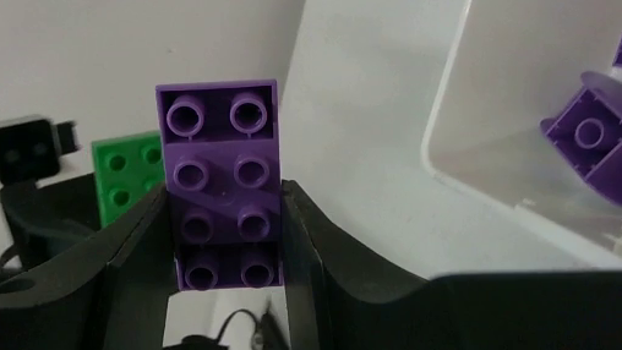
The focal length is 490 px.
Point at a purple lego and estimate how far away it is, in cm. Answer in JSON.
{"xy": [221, 131], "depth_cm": 13.3}
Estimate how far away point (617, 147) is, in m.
0.20
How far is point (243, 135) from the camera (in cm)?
13.2
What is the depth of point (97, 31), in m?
0.68
